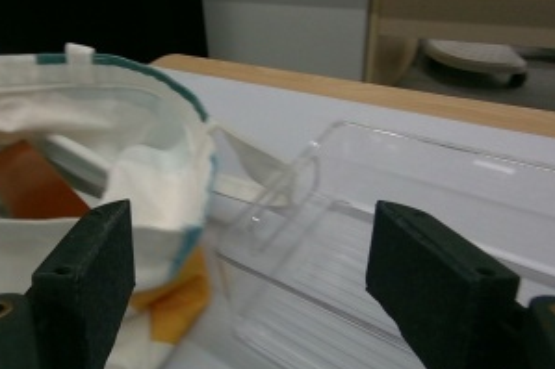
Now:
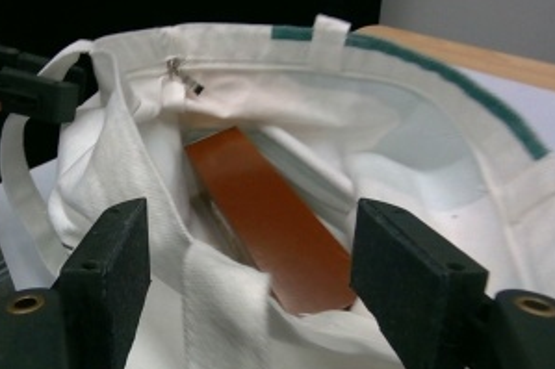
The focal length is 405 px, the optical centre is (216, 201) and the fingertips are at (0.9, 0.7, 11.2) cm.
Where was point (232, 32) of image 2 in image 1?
[3, 62]
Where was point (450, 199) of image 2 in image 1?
[177, 163]
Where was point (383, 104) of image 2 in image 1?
[136, 106]
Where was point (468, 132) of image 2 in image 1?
[179, 114]
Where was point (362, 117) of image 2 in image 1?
[125, 118]
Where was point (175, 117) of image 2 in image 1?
out of view
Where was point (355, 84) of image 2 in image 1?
[111, 93]
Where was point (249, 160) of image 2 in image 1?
[39, 166]
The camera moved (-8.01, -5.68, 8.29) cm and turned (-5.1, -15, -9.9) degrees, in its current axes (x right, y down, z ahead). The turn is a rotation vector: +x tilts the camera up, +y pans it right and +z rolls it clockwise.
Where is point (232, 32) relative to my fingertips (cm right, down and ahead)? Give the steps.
In image 1: (3, 62)
Lens distortion: small
Corrected for the turn = (3, 62) rotated by (5.1, 15, 9.9) degrees = (146, 10)
Disparity in x = 146 − 232 = -86 px
Pixels from centre = 146 − 216 = -70 px
Depth = (focal length × move right − pixels from centre × move ahead) / disparity = (405 × (-8.01) − (-70) × 8.29) / (-86) = (-3244.05 − (-580.3)) / (-86) = -2663.75 / (-86) = 31.0 cm
Right of the camera = (x − centre x) × depth / focal length = (232 − 216) × 31.0 / 405 = 1.2 cm
Down from the camera = (y − centre y) × depth / focal length = (32 − 201) × 31.0 / 405 = -12.9 cm
From the fingertips = (right, down, depth) − fingertips = (1.2, -12.9, 31.0) − (0.9, 0.7, 11.2) = (0.3, -13.6, 19.8) cm
Between the fingers? no
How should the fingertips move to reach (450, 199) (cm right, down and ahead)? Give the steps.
In image 1: (177, 163)
Lens distortion: small
Corrected for the turn = (177, 163) rotated by (5.1, 15, 9.9) degrees = (294, 129)
Disparity in x = 294 − 450 = -156 px
Pixels from centre = 294 − 216 = 78 px
Depth = (focal length × move right − pixels from centre × move ahead) / disparity = (405 × (-8.01) − 78 × 8.29) / (-156) = (-3244.05 − 646.62) / (-156) = -3890.67 / (-156) = 24.9 cm
Right of the camera = (x − centre x) × depth / focal length = (450 − 216) × 24.9 / 405 = 14.4 cm
Down from the camera = (y − centre y) × depth / focal length = (199 − 201) × 24.9 / 405 = -0.1 cm
From the fingertips = (right, down, depth) − fingertips = (14.4, -0.1, 24.9) − (0.9, 0.7, 11.2) = (13.5, -0.8, 13.7) cm
Between the fingers? no
